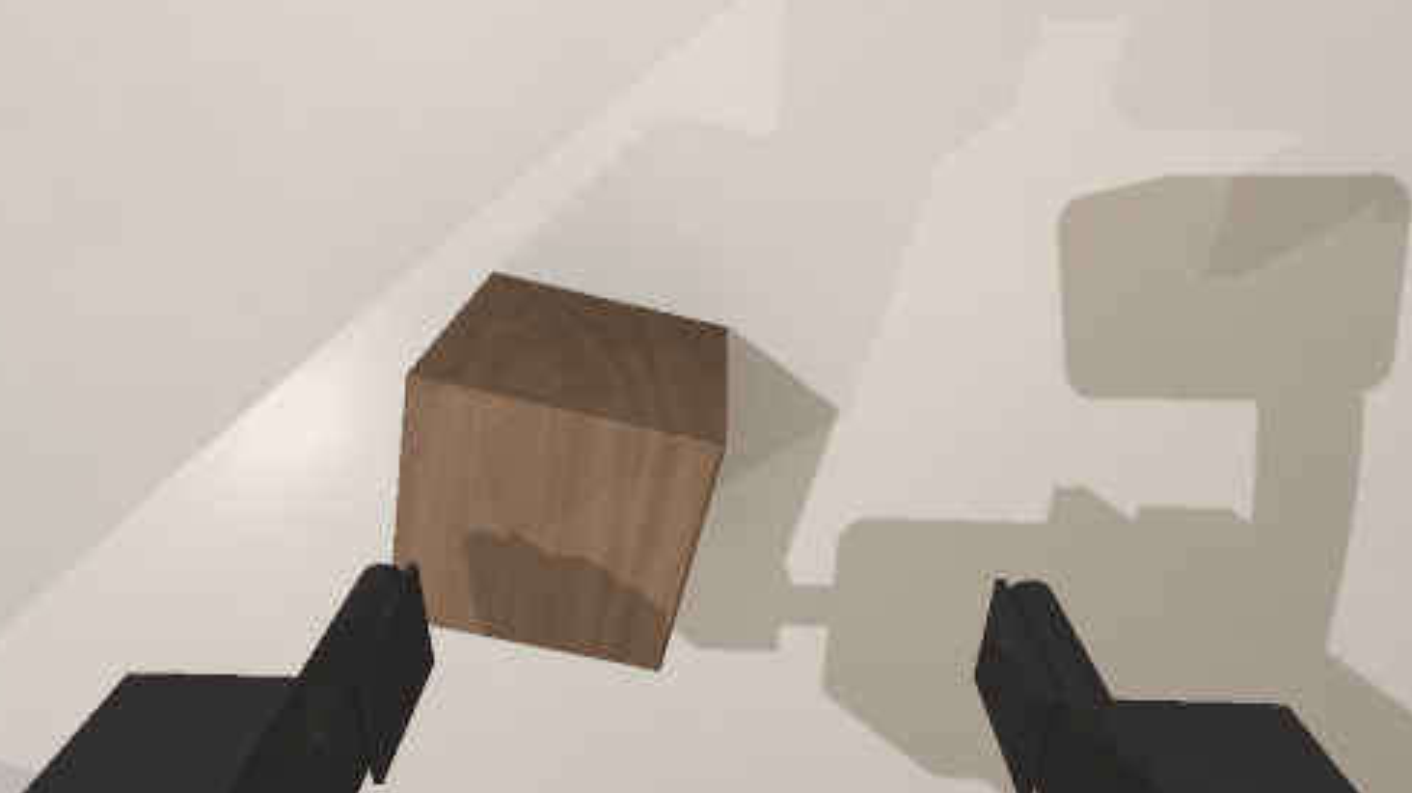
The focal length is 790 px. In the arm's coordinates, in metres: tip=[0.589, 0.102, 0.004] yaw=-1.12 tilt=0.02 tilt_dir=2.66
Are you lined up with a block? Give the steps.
Block: pixel (559, 467)
Spot straight below the gripper: (714, 404)
Gap right in the image ≈ -0.021 m
Gap up in the image ≈ 0.014 m (measured in the arm's xy plane; from this camera angle, the point appears below the landing spot)
Image right, in the arm's axes = (cos(yaw), sin(yaw)) = (cos(-1.12), sin(-1.12)) = (0.436, -0.900)
Image up, in the arm's axes = (-sin(yaw), cos(yaw)) = (0.900, 0.436)
Move = gap right × image right + gap up × image up = -0.021 × (0.436, -0.900) + 0.014 × (0.900, 0.436) = (0.003, 0.025) m
New position = tip + move = (0.589, 0.102) + (0.003, 0.025) = (0.592, 0.127) m
Distance to move = √(0.003² + 0.025²) = 0.025 m
Lined up (within 0.02 m)? 0.025 ≥ 0.02, so no
